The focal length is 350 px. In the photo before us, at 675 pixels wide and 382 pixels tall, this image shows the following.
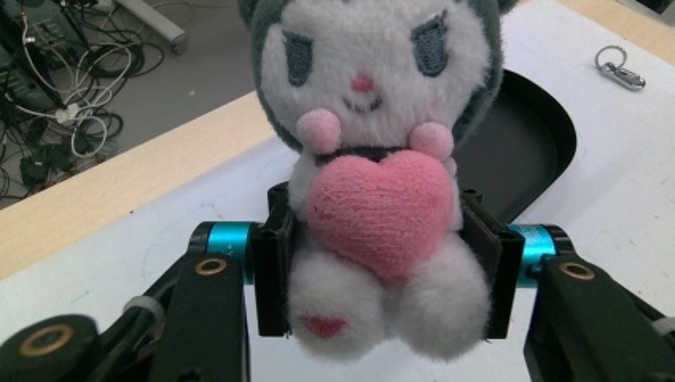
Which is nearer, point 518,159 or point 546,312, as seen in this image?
point 546,312

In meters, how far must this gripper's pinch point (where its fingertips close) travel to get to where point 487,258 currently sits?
0.045

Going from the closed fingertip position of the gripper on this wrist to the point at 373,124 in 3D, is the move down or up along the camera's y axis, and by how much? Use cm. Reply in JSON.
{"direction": "up", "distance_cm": 1.9}

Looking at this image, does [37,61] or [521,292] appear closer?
[521,292]

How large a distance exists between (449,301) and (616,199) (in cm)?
35.0

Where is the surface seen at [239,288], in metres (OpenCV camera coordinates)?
(-0.018, 0.018, 0.064)

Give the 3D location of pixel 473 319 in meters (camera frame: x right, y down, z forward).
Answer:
(0.026, 0.024, 0.066)

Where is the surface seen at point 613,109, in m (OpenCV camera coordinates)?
(0.307, -0.091, 0.381)

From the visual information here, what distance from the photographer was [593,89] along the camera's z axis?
396 millimetres

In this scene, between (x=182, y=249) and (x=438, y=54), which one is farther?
(x=182, y=249)

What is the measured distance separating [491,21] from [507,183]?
297 millimetres

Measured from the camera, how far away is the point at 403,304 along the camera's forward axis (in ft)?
0.224

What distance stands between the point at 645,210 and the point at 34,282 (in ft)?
1.709

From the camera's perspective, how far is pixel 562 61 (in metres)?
0.420

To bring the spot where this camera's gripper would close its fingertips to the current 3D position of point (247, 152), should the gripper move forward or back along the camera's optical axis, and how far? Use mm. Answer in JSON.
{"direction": "forward", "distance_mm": 220}

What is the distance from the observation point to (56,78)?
1260 millimetres

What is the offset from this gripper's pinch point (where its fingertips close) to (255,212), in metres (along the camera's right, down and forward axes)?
(-0.081, 0.011, 0.187)

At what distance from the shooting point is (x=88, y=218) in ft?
1.022

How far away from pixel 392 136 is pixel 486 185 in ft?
0.956

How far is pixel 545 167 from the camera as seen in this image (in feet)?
1.109

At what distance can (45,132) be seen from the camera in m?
1.140

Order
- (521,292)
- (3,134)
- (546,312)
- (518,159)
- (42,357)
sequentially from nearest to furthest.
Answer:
(42,357) → (546,312) → (521,292) → (518,159) → (3,134)

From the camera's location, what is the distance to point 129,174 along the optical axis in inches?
13.25

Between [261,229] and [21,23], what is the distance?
1.552m

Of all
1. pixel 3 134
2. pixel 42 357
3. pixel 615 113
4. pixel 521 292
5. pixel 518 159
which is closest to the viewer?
pixel 42 357

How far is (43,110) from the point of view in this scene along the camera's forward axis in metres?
1.162

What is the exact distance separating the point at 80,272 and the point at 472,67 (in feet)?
1.040
